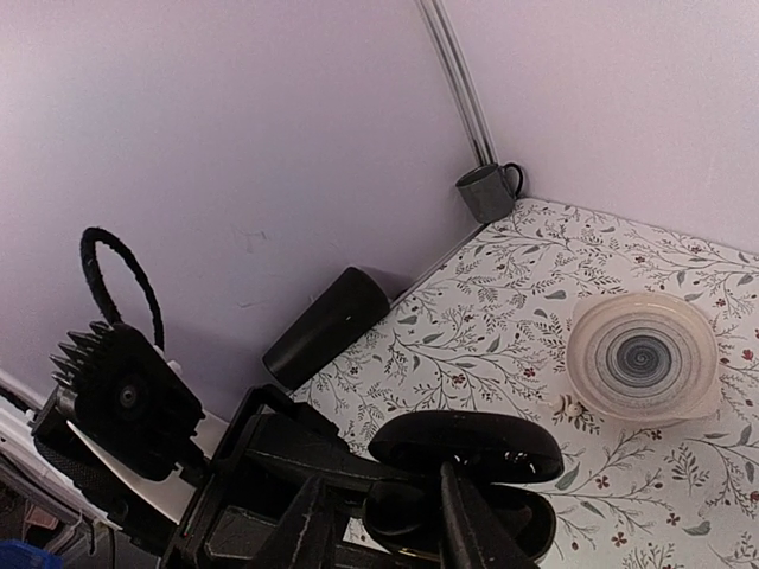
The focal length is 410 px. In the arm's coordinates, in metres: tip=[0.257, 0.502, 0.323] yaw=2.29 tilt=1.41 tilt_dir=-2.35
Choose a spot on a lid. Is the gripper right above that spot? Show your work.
Lid: at (469, 445)
Where the gripper would land: (400, 502)
Offset right in the image: about 0.024 m
Offset up in the image: about 0.007 m
Image right, in the arm's axes = (cos(yaw), sin(yaw)) = (cos(2.29), sin(2.29)) = (-0.659, 0.752)
Image up, in the arm's axes = (-sin(yaw), cos(yaw)) = (-0.752, -0.659)
Move = offset right * image right + offset up * image up = 0.024 * (-0.659, 0.752) + 0.007 * (-0.752, -0.659) = (-0.021, 0.013) m
Target = tip + move = (0.257, 0.502) + (-0.021, 0.013) = (0.236, 0.515) m
Distance to move = sqrt((-0.021)^2 + 0.013^2) = 0.025 m
Lined up (within 0.02 m)? 0.025 >= 0.02, so no
